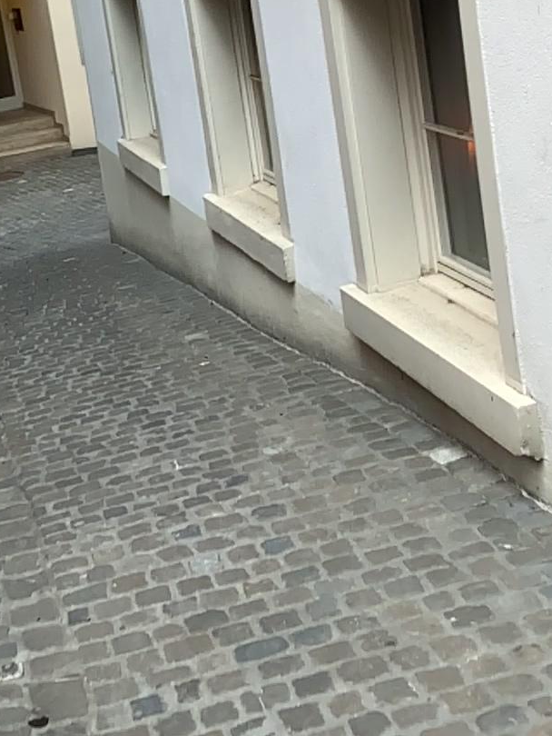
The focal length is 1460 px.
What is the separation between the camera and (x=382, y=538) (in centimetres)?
371

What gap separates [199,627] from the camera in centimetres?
341

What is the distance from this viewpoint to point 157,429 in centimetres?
503

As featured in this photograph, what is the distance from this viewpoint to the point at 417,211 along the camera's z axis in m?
4.59

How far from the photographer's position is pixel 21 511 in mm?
4387

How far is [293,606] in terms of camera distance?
135 inches

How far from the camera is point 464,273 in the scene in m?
4.36

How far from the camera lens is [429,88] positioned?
4.41 metres

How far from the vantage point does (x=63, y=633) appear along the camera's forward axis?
3.49 m
